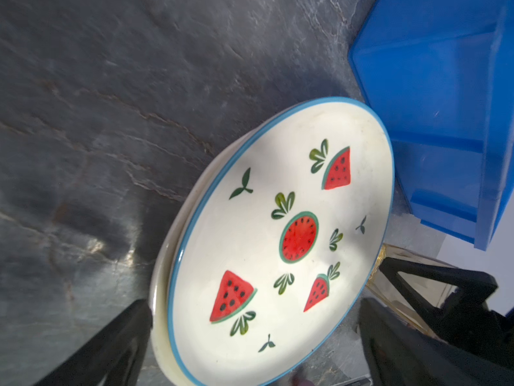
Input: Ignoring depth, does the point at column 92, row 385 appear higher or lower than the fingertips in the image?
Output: lower
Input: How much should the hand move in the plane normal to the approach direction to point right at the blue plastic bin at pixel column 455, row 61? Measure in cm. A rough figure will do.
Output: 12 centimetres to the right; 9 centimetres up
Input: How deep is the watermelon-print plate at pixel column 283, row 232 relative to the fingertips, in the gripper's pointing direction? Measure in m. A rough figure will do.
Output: 0.06 metres
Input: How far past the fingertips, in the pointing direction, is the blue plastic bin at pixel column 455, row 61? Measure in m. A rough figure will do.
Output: 0.08 metres
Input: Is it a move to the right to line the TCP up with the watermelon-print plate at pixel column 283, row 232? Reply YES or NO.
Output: YES
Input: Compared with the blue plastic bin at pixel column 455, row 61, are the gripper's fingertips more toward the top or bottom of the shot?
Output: bottom
